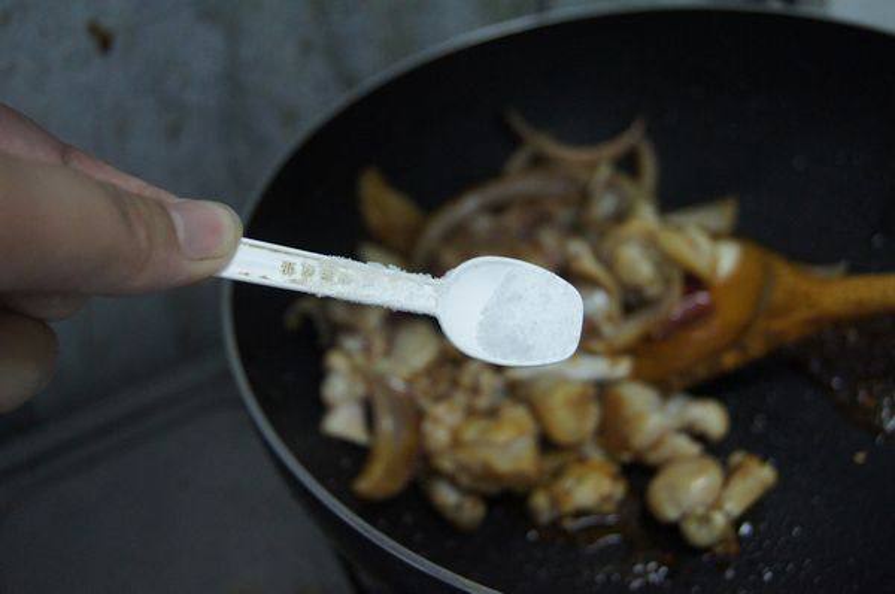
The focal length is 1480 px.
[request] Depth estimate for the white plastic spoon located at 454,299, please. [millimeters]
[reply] 325 millimeters.
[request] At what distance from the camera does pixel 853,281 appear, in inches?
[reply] 19.2 inches.
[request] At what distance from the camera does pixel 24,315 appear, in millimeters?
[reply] 348 millimeters.
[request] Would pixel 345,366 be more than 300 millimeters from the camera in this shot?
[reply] Yes.
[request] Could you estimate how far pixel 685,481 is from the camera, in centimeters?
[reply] 43.1 centimeters.
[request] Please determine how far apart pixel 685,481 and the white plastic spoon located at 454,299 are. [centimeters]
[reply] 13.7 centimeters.
